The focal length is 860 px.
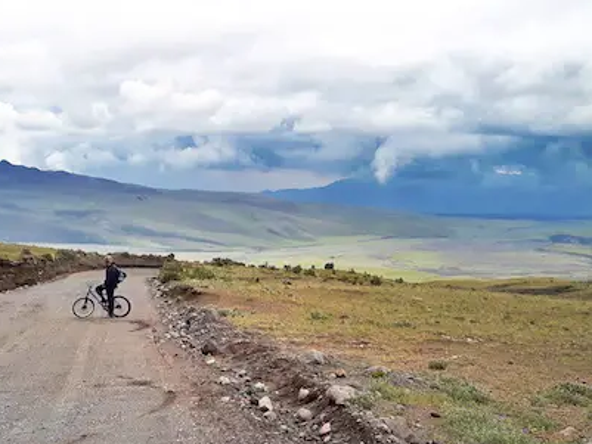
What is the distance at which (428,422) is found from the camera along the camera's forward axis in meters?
14.6

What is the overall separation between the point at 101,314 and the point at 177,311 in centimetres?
337

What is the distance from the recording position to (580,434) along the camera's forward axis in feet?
48.8

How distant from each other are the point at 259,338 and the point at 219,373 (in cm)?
484

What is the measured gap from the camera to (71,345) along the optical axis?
2468 centimetres

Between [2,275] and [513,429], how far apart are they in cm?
5044

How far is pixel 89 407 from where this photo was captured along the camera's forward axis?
51.1 ft

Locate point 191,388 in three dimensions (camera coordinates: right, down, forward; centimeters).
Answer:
(-224, 356, 1805)

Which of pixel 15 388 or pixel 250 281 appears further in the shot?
pixel 250 281

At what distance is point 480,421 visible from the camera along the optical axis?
14686 mm

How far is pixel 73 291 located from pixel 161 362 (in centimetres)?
2940

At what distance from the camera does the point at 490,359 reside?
84.2 feet

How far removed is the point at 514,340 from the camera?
32188 millimetres

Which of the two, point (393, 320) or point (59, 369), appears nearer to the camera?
point (59, 369)

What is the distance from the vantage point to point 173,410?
1559 cm

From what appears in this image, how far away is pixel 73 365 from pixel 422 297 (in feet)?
126

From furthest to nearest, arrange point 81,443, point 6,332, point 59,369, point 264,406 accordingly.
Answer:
1. point 6,332
2. point 59,369
3. point 264,406
4. point 81,443

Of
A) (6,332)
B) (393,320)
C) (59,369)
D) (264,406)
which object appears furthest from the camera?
(393,320)

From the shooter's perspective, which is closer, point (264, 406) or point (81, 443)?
point (81, 443)

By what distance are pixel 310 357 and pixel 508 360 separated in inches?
308

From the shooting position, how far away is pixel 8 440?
12.9m

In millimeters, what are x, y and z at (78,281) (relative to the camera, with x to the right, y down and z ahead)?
(-15786, 4303, 61321)

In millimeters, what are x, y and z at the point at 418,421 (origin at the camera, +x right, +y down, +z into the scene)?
(2064, 3377, 14561)
